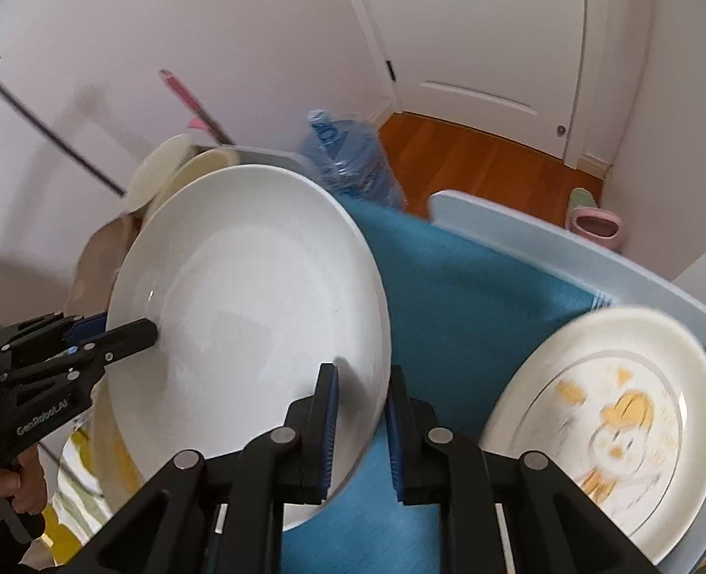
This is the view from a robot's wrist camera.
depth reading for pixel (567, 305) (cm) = 13.7
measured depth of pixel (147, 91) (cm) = 50.9
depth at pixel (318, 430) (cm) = 7.9
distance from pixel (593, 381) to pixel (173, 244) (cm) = 24.1
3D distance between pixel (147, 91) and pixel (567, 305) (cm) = 83.1
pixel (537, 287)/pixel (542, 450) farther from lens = pixel (537, 287)
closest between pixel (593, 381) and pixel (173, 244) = pixel (593, 381)
